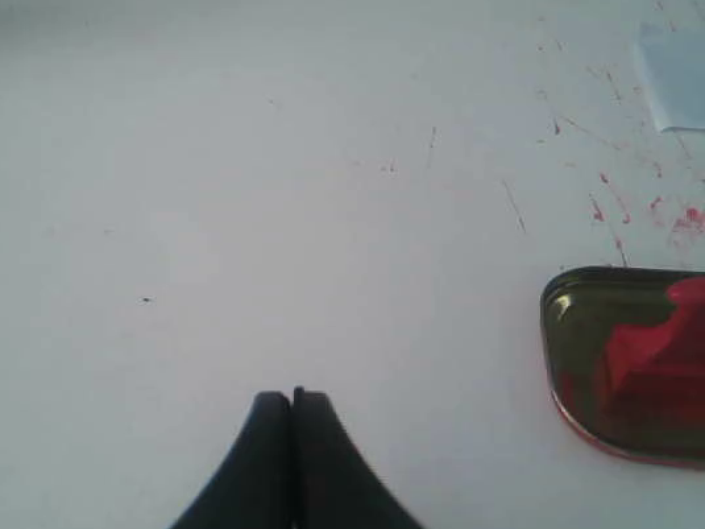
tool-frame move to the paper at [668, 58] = right by 22.4 centimeters, up by 5.1 centimeters, forward by 29.9 centimeters
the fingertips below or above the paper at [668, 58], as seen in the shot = below
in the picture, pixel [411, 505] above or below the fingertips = below
